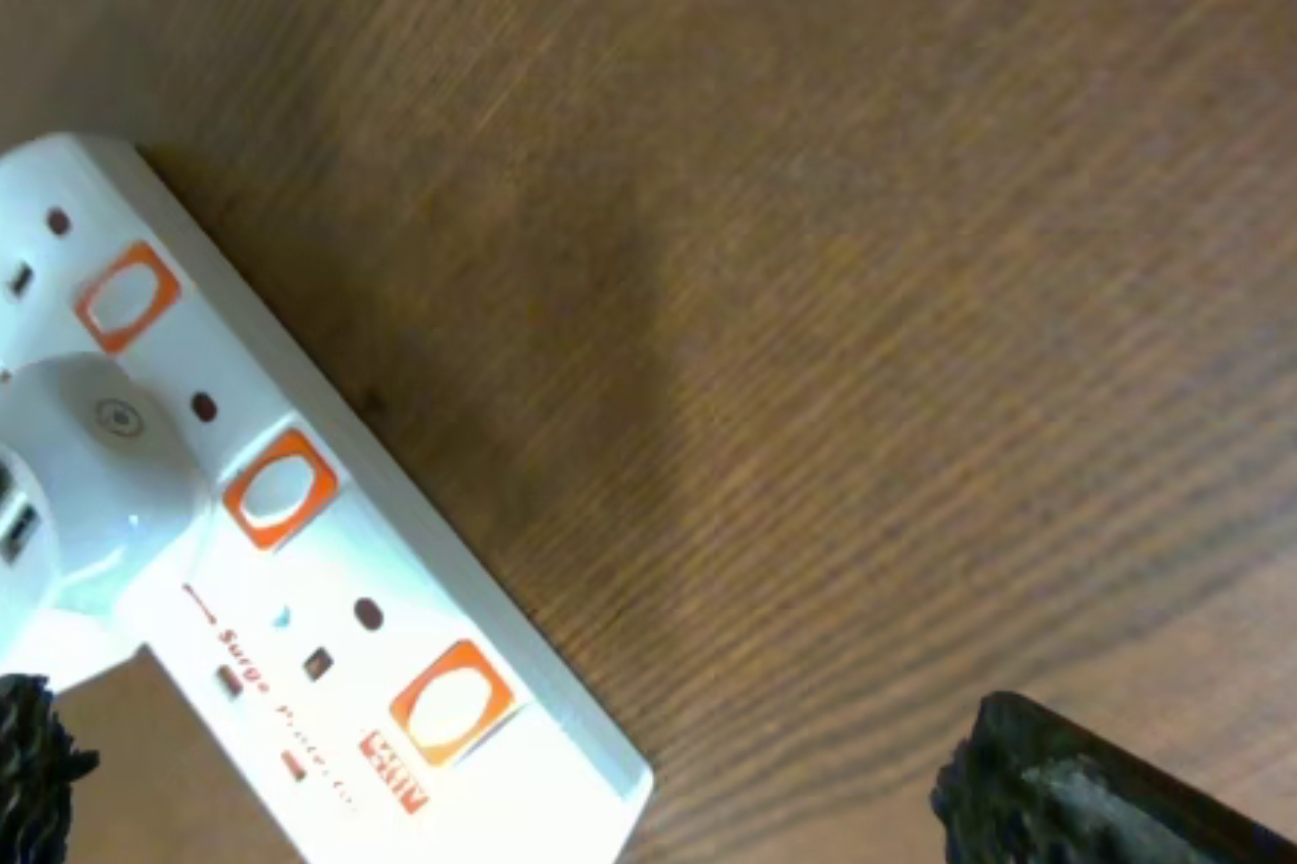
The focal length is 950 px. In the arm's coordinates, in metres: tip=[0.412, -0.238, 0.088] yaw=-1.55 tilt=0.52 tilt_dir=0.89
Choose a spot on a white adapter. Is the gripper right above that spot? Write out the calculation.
White adapter: pixel (229, 537)
Where the gripper would land: (720, 522)
Error right in the image ≈ -0.094 m
Error up in the image ≈ -0.006 m
Image right, in the arm's axes = (cos(yaw), sin(yaw)) = (cos(-1.55), sin(-1.55)) = (0.021, -1.000)
Image up, in the arm's axes = (-sin(yaw), cos(yaw)) = (1.000, 0.021)
Move = error right × image right + error up × image up = -0.094 × (0.021, -1.000) + (-0.006) × (1.000, 0.021) = (-0.008, 0.094) m
Target = tip + move = (0.412, -0.238) + (-0.008, 0.094) = (0.404, -0.144) m
Length of the move = √((-0.008)² + 0.094²) = 0.094 m
Lined up (within 0.02 m)? 0.094 ≥ 0.02, so no
